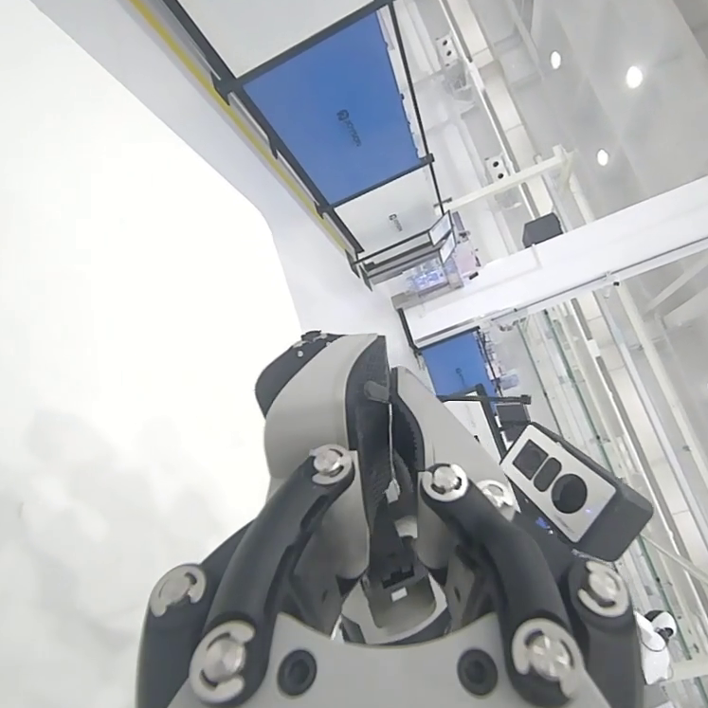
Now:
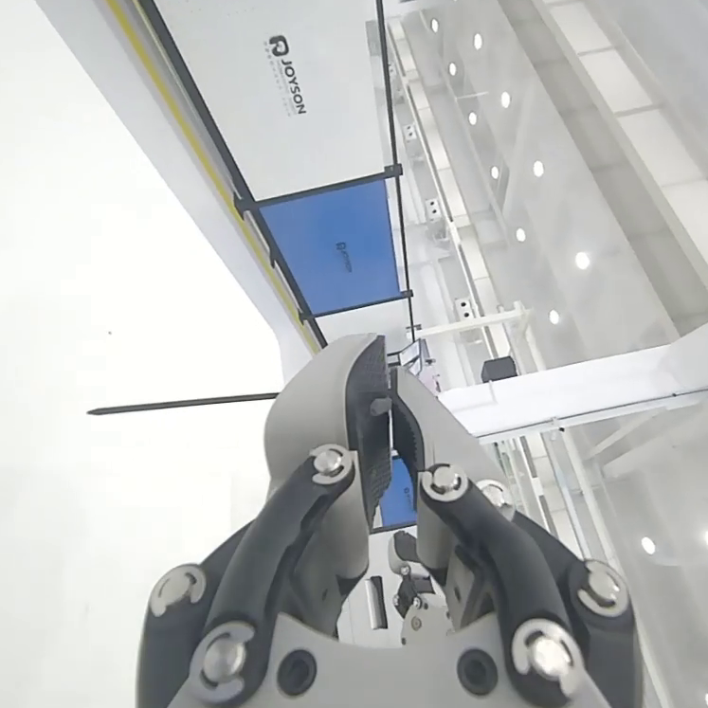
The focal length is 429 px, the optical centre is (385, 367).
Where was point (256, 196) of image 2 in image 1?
[236, 72]
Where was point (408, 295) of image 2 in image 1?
[428, 161]
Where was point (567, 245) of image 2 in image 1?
[614, 60]
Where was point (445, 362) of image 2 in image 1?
[482, 233]
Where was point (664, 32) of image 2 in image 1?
out of view
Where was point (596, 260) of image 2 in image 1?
[652, 72]
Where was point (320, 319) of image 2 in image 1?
[339, 209]
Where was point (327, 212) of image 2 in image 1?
[320, 74]
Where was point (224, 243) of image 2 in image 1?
[214, 135]
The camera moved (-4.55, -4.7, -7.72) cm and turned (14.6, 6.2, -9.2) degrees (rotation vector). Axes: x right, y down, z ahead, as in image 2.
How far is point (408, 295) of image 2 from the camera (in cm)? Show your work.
Match in image 1: (428, 161)
Lens distortion: small
With the camera's turn undone = (428, 161) rotated by (-14.6, -6.2, 9.2) degrees = (401, 289)
Parallax in x = 401 - 408 = -7 px, too small to triangulate
Estimated depth ≈ 364.4 cm
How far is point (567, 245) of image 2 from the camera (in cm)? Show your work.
Match in image 1: (614, 60)
Lens distortion: small
With the camera's turn undone = (614, 60) rotated by (-14.6, -6.2, 9.2) degrees = (565, 241)
Parallax in y = 241 - 245 = -4 px, too small to triangulate
Estimated depth ≈ 479.8 cm
